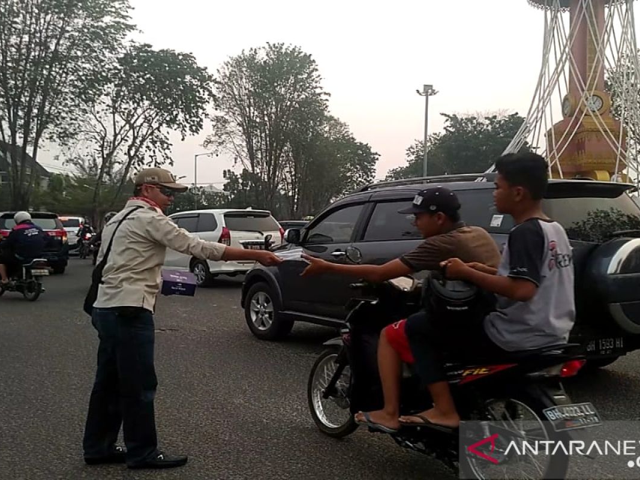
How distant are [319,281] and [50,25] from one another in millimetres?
25031

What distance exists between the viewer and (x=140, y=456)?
4.10 m

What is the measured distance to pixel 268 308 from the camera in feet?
27.6

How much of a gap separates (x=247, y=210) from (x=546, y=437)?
12415mm

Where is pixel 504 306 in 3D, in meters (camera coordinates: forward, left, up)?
(3.22, -0.88, -0.32)

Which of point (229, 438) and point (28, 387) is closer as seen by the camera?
point (229, 438)

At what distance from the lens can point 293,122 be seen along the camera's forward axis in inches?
1518

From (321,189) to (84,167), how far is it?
1560 centimetres

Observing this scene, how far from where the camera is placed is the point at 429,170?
59.2m

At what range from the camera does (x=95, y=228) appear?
36200 mm

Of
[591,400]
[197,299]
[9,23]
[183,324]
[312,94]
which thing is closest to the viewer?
[591,400]

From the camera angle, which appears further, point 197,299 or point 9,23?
point 9,23

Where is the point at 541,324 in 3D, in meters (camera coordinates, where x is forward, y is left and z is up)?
(3.10, -1.02, -0.39)

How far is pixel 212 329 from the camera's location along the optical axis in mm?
9260

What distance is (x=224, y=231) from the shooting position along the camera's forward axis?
14.4 m

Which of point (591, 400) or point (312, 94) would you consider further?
point (312, 94)

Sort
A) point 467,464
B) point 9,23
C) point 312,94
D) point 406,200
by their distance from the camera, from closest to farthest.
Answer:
point 467,464 → point 406,200 → point 9,23 → point 312,94

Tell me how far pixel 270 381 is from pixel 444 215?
3230 mm

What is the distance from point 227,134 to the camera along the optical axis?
39.5m

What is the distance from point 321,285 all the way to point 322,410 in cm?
271

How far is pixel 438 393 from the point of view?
11.4ft

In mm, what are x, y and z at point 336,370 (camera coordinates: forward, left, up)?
(4435, -110, -859)

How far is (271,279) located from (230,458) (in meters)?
4.02
